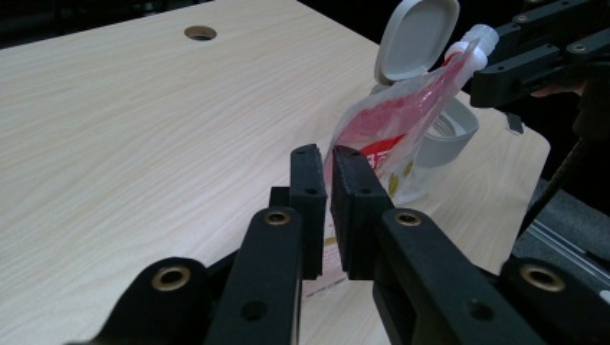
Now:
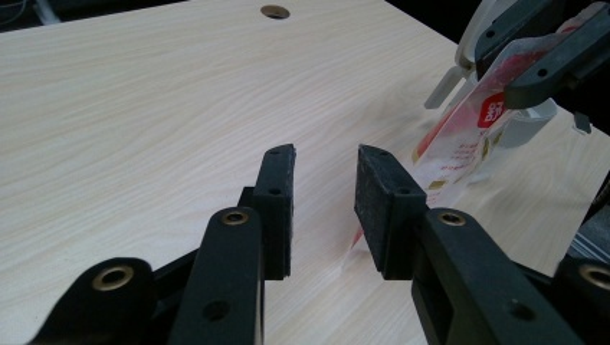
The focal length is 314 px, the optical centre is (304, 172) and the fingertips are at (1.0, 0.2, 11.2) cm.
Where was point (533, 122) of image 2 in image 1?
[458, 141]
